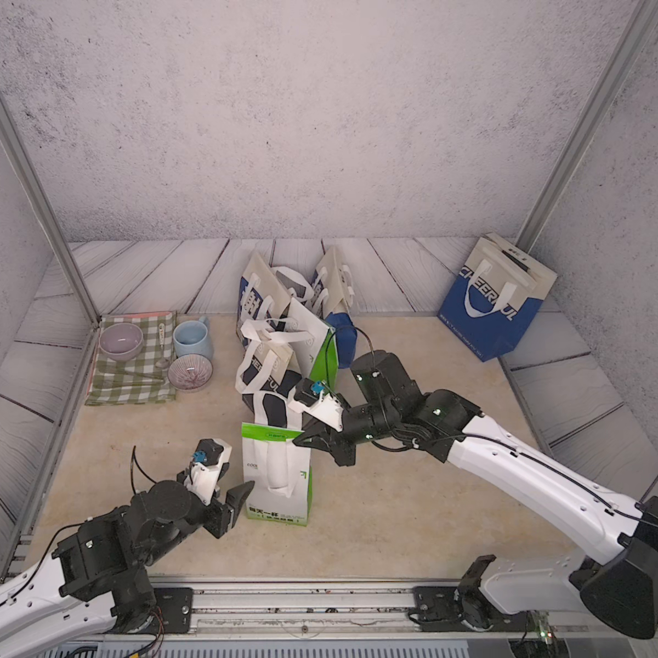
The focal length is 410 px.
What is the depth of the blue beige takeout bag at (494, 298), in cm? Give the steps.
Edge pixels: (465, 348), (522, 248)
True span ~ 29.0 cm
Span in the image = sqrt((522 - 465)**2 + (348 - 248)**2) = 115 px
Distance from the camera = focal length * true span / span in the image = 410 * 29.0 / 115 = 103.4 cm
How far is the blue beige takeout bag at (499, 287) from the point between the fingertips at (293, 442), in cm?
66.7
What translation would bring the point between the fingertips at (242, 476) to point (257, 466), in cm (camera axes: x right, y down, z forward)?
2.7, -1.7, 0.0
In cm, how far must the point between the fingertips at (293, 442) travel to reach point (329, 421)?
10.6
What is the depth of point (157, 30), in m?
0.746
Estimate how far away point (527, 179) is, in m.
0.957
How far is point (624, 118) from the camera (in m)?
0.783
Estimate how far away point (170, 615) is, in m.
0.735
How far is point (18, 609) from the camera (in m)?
0.479
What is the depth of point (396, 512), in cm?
86.3
